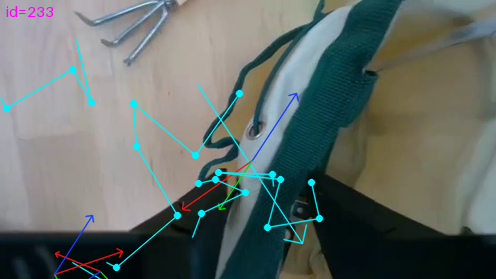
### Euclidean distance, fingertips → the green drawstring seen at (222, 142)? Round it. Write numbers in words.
ten centimetres

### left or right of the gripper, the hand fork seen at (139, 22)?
left

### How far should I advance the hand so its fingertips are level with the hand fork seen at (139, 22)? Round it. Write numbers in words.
eleven centimetres

